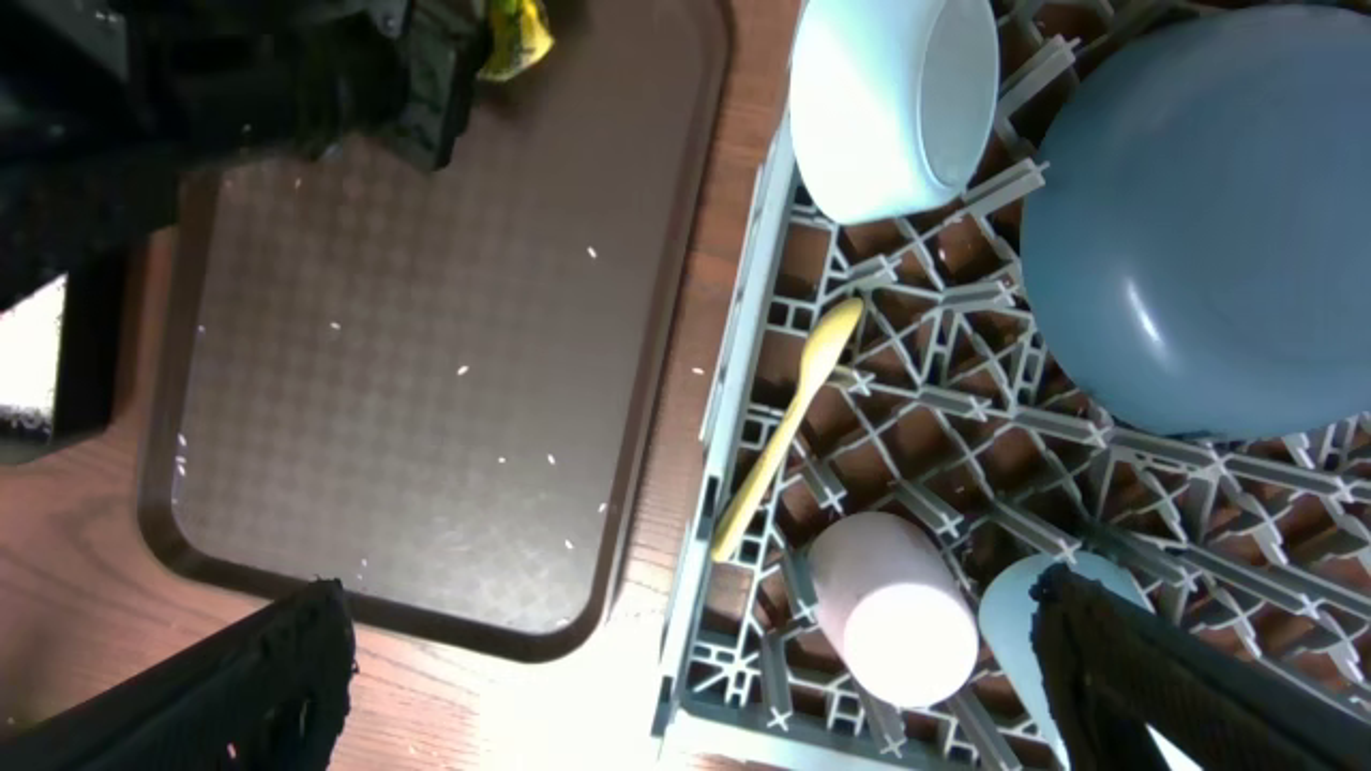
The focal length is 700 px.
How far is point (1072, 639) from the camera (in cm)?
8.2
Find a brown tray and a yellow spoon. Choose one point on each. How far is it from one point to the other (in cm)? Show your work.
Brown tray: at (416, 350), depth ≈ 41.4 cm
Yellow spoon: at (836, 328), depth ≈ 35.7 cm
Offset across the image ≈ 23.7 cm
Depth offset = 41.4 − 35.7 = 5.7 cm
Straight-line distance = √(offset across the image² + depth offset²) = √(23.7² + 5.7²) = 24.4 cm
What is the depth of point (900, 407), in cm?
38.3
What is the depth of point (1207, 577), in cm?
37.3
